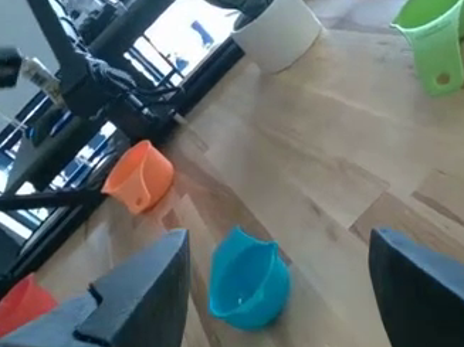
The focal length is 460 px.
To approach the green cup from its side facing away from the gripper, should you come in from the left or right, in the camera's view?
right
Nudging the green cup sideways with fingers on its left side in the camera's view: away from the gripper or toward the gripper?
away from the gripper
